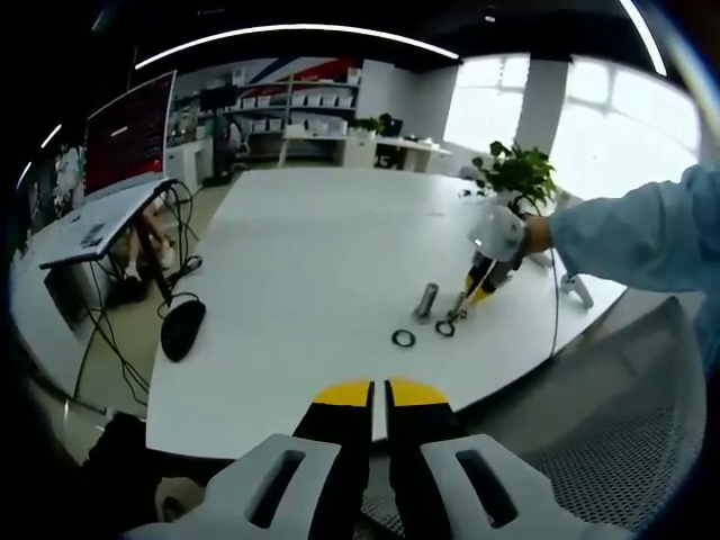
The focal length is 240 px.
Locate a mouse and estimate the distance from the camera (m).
(182, 326), 0.26 m

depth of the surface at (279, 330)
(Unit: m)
0.33

